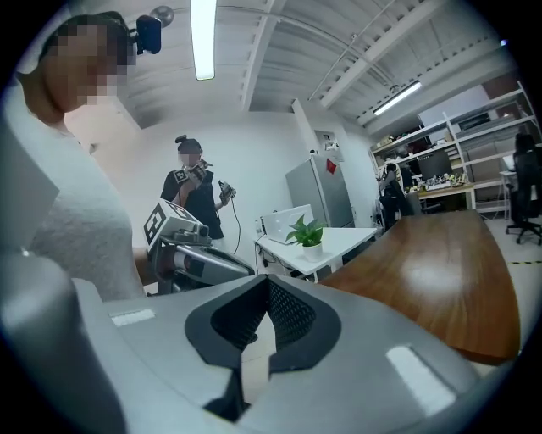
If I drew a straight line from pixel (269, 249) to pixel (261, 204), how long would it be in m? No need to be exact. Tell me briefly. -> The 3D distance between pixel (269, 249) and pixel (261, 204) comes to 0.8 metres.
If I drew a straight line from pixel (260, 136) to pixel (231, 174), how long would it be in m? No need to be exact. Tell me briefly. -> The 3D distance between pixel (260, 136) and pixel (231, 174) comes to 0.8 metres.
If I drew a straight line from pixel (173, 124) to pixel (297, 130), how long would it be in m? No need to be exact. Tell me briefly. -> The 3D distance between pixel (173, 124) and pixel (297, 130) comes to 2.0 metres.
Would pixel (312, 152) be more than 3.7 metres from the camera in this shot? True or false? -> false
